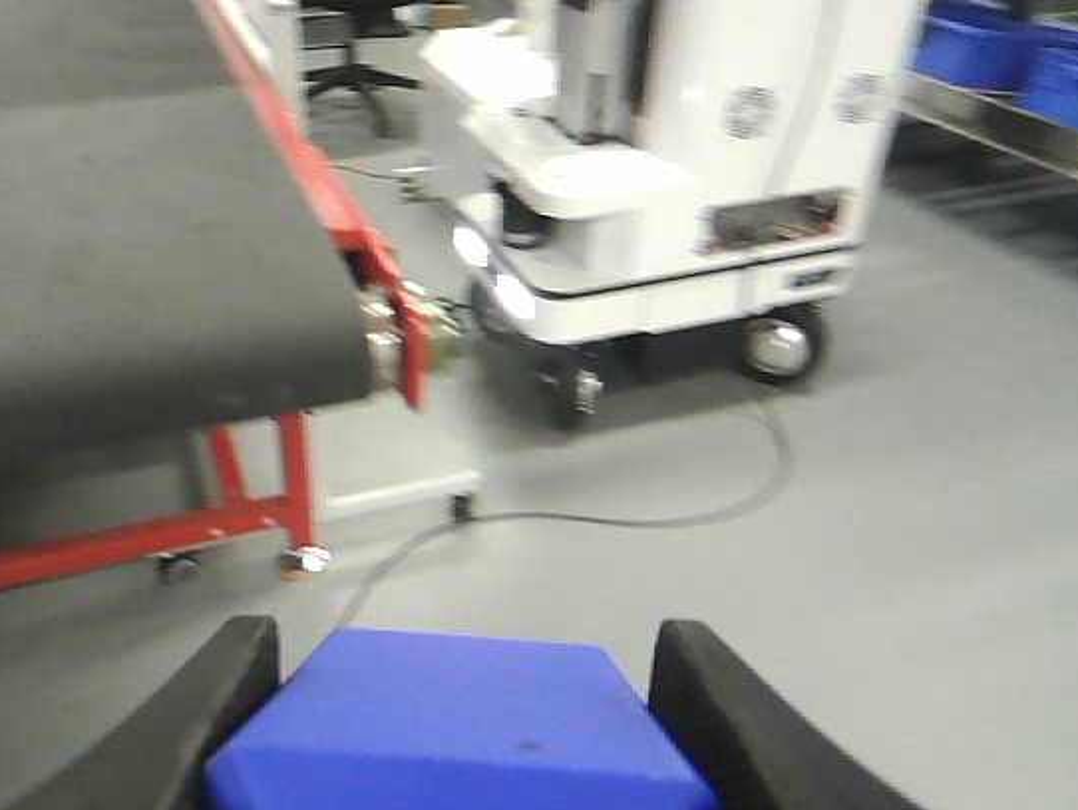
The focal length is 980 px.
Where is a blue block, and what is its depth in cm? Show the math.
Position in the image: (434, 795)
Opposite edges: (209, 793), (713, 793)
Span in the image = 713 - 209 = 504 px
Real span ≈ 4.7 cm
Depth = focal length × real span / span in the image = 980 × 4.7 / 504 = 9.1 cm
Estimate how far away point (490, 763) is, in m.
0.096
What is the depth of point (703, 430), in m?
2.015
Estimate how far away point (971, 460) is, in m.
1.955
